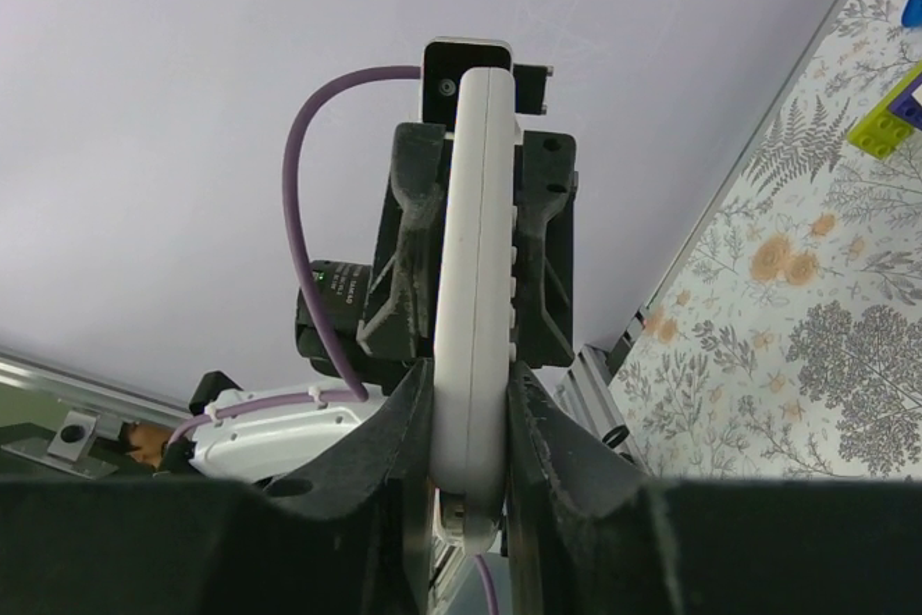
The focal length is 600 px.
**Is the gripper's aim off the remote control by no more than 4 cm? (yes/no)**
yes

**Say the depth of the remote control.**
13.9 cm

